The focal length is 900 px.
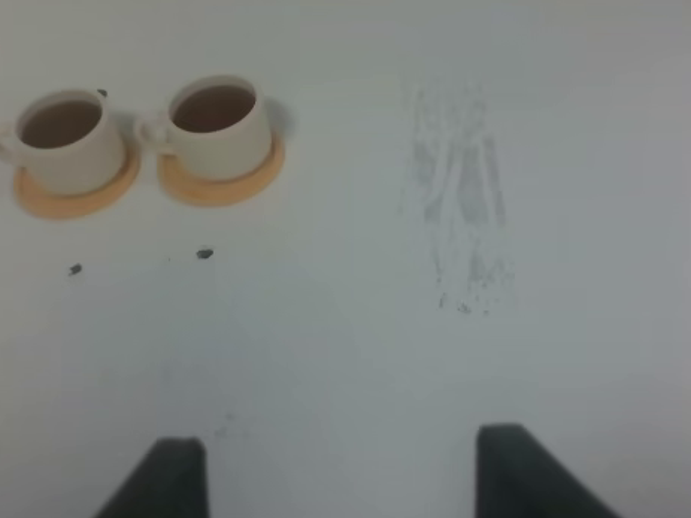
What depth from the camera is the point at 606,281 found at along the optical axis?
43.8cm

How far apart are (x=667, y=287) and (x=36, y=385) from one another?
30.4 centimetres

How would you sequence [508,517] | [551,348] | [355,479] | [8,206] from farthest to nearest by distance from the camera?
[8,206]
[551,348]
[355,479]
[508,517]

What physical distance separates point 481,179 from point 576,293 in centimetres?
8.9

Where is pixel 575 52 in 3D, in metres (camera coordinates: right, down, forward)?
(0.138, -0.124, 0.550)

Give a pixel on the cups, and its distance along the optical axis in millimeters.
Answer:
[60, 138], 510 millimeters

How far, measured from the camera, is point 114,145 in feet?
1.651

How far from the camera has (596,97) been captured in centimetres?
52.3

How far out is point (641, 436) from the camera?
385 mm

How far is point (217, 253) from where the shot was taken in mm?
475

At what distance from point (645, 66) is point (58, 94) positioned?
33.9 centimetres

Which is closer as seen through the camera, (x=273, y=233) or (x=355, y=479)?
(x=355, y=479)

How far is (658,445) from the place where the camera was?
0.381m

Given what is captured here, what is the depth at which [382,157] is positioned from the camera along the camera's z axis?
50.9cm

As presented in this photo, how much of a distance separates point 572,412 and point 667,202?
0.443 ft

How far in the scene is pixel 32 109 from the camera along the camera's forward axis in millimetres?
500

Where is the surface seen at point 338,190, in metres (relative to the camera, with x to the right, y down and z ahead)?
(-0.004, -0.038, 0.497)

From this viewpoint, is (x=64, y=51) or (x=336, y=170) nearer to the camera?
(x=336, y=170)
